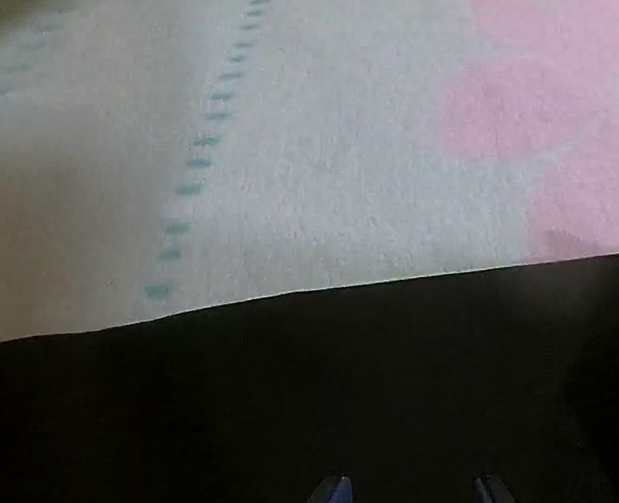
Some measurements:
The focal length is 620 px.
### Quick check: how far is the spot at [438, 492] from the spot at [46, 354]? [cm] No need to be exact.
14

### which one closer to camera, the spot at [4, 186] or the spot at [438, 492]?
spot at [438, 492]

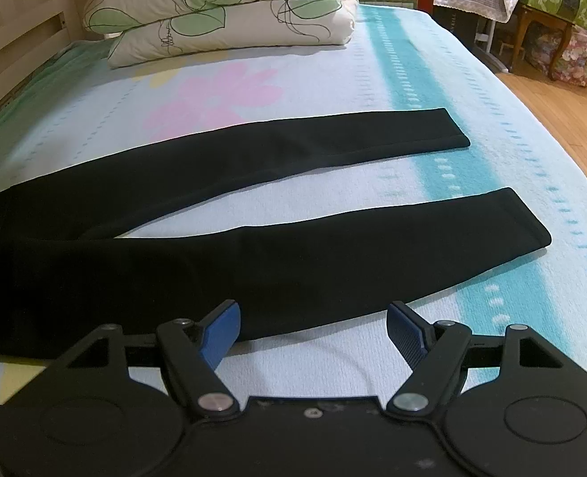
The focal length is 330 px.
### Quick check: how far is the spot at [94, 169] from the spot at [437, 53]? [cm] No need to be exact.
72

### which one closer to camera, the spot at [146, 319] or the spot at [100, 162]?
spot at [146, 319]

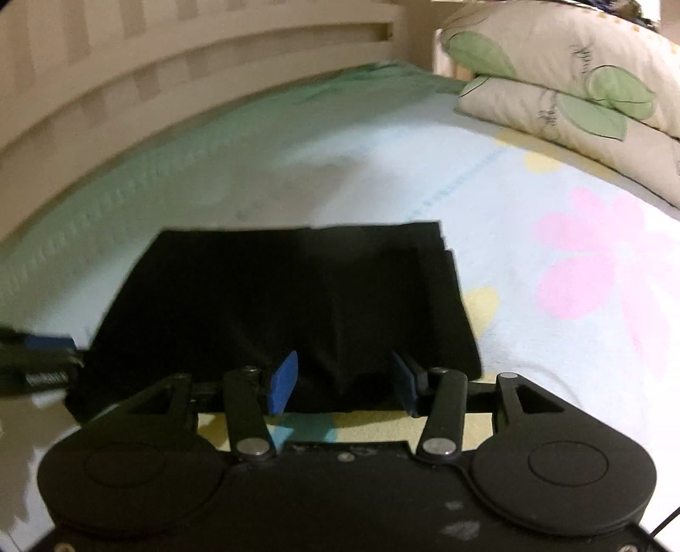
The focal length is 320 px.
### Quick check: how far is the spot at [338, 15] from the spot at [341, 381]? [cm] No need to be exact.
88

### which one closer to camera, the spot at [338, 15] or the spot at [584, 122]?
spot at [584, 122]

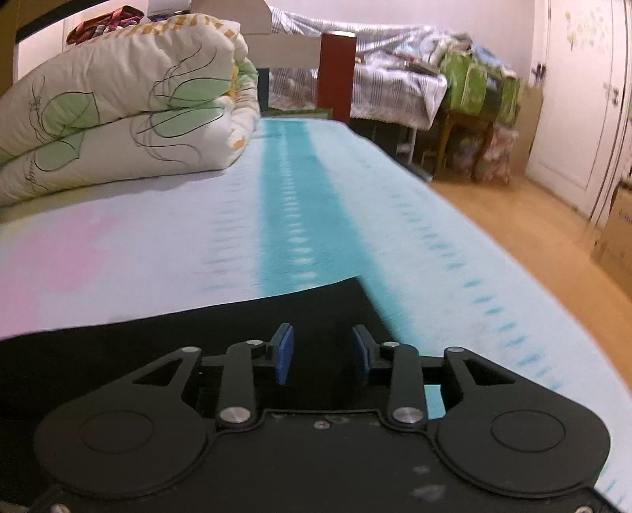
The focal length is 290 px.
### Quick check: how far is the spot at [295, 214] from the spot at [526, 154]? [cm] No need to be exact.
255

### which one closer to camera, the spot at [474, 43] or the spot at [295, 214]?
spot at [295, 214]

